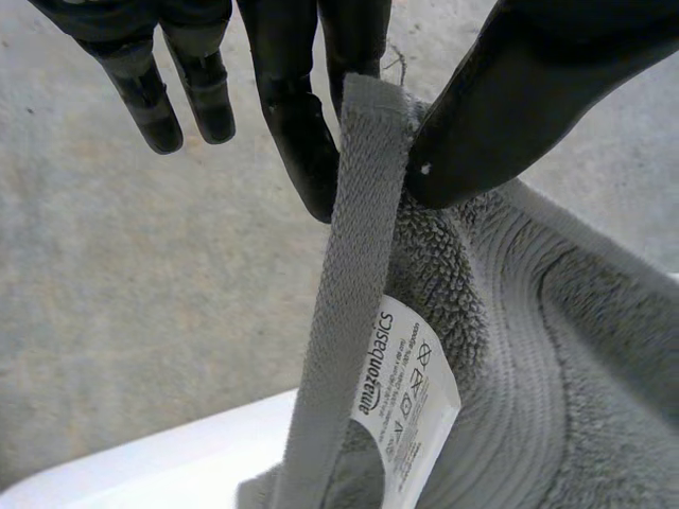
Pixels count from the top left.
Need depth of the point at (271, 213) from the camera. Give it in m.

About 0.656 m.

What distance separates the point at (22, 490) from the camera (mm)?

I'd estimate 496 mm.

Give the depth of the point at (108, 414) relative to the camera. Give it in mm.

About 566 mm from the camera.

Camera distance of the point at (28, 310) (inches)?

Approximately 21.3 in.

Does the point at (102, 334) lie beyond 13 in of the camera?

yes

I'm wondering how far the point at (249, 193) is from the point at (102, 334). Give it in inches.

That's roughly 11.4 in.

